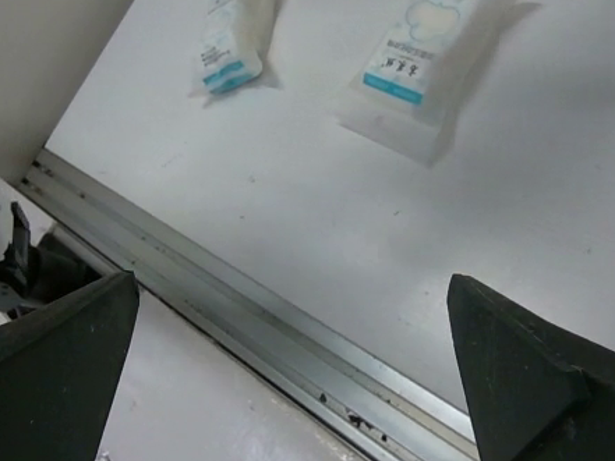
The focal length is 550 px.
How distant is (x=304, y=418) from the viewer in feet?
1.40

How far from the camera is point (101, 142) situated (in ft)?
2.32

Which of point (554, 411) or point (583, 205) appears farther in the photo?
point (583, 205)

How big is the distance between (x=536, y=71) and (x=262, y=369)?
0.33 m

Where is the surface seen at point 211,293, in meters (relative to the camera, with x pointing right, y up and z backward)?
(-0.092, -0.060, -0.528)

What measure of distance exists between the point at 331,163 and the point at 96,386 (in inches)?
15.51

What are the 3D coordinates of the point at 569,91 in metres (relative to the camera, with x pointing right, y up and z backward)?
(0.199, 0.106, -0.409)

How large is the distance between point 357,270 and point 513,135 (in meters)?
0.16

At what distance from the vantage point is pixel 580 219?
37.5cm

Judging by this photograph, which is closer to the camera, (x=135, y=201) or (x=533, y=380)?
(x=533, y=380)

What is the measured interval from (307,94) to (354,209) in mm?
146

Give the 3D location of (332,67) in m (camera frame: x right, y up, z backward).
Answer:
(0.025, 0.162, -0.540)

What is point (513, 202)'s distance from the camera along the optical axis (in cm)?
40.3

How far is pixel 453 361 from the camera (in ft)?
1.27

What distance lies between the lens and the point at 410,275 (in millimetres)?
426

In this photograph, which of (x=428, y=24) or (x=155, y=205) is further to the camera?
(x=155, y=205)

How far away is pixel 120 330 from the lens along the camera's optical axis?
0.457 feet

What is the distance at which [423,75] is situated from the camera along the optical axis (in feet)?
1.44

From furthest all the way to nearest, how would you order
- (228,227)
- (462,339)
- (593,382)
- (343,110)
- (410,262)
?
(228,227) > (343,110) > (410,262) > (462,339) > (593,382)

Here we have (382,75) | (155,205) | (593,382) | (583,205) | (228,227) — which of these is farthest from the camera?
(155,205)

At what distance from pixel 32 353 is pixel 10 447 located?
1.5cm

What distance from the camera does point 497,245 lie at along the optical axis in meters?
0.40

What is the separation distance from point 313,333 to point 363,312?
0.160 ft
